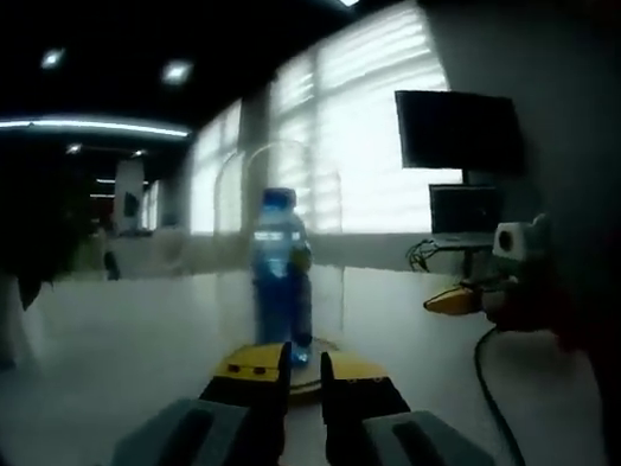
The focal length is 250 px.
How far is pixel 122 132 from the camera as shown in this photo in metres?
3.15

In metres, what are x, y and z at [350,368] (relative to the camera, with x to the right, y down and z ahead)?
(0.015, 0.053, 0.087)

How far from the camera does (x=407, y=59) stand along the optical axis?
1.41 m

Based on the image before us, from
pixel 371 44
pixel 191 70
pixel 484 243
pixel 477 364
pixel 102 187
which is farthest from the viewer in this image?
pixel 102 187

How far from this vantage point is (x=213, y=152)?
343.2 cm

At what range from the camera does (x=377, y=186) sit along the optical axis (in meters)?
1.63

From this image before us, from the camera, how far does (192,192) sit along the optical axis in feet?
13.07

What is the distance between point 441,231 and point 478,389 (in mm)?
929

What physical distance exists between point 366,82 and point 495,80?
1.00 meters

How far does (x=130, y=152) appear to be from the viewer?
12.867ft

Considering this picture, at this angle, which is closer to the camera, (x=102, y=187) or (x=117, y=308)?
(x=117, y=308)

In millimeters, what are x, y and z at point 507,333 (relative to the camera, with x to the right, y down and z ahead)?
(330, 167, 297)

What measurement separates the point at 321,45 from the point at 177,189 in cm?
389.7

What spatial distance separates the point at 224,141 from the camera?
3204 millimetres

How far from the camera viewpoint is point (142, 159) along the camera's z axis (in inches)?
168.96

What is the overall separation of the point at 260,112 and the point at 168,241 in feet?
5.76

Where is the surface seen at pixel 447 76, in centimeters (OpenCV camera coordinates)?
(87.0, -100.9, 120.0)

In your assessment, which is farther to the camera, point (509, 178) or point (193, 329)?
point (509, 178)

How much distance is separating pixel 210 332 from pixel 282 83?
8.822 feet

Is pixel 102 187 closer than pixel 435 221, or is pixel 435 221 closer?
pixel 435 221

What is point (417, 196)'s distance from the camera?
1436 millimetres

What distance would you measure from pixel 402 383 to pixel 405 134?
3.274 ft

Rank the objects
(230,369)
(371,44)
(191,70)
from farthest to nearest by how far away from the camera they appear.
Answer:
(191,70) > (371,44) > (230,369)
